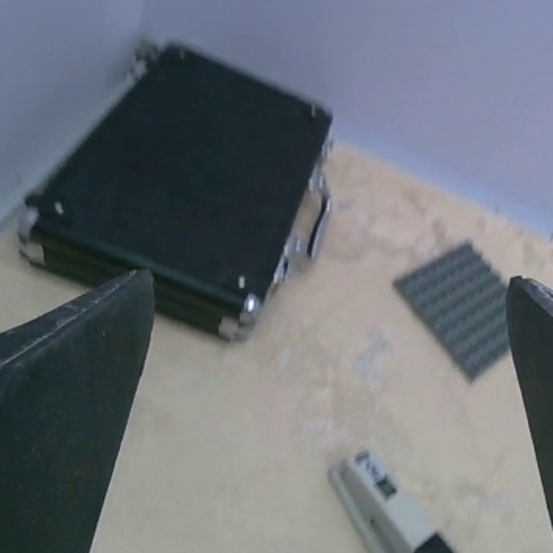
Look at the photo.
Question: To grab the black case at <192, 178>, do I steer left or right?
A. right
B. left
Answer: B.

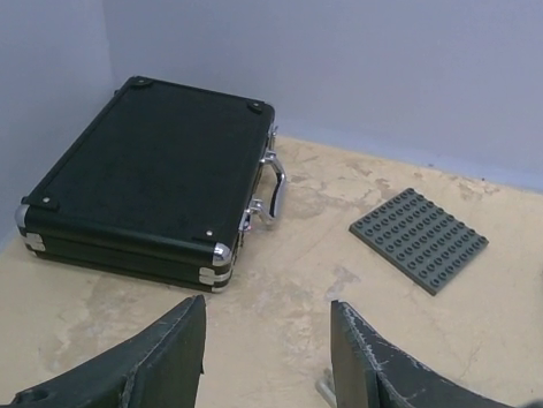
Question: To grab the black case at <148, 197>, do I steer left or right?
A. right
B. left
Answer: B.

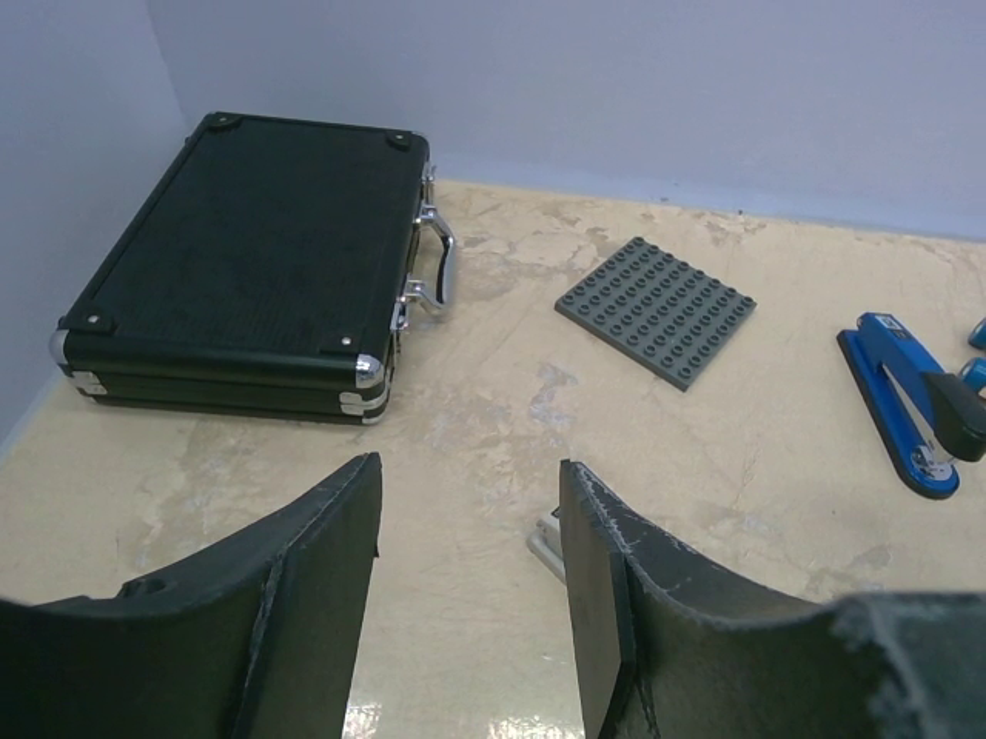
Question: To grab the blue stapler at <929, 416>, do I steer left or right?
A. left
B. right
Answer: B.

